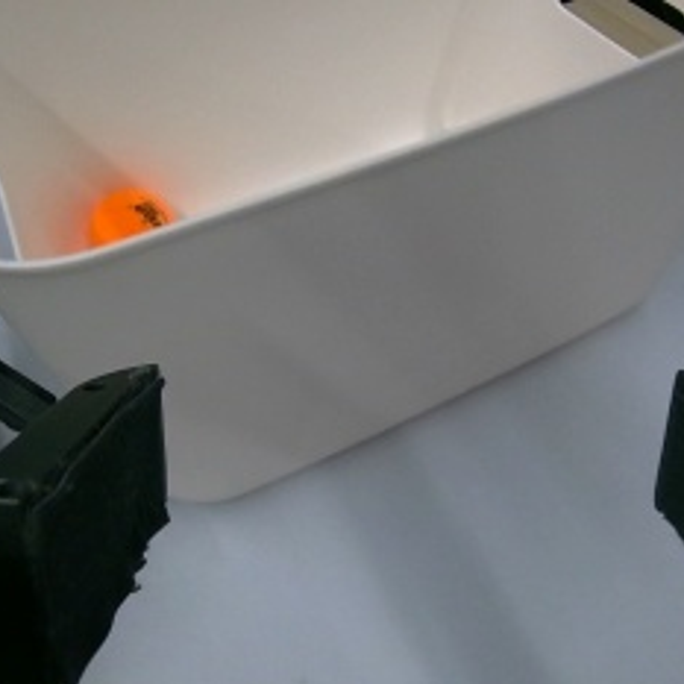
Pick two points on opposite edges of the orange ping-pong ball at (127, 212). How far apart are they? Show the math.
True size: about 3.8 cm
Edge pixels: (92, 224), (162, 201)
Size in the image = sqrt((162 - 92)^2 + (224 - 201)^2) = 74 px
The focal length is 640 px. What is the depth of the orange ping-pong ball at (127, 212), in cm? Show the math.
Depth = focal length * true size / size in the image = 640 * 3.8 / 74 = 32.9 cm
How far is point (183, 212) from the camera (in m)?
0.338
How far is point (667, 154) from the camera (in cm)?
19.7
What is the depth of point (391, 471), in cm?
25.8
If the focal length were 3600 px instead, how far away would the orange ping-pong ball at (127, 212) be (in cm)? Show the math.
Depth = focal length * true size / size in the image = 3600 * 3.8 / 74 = 184.9 cm
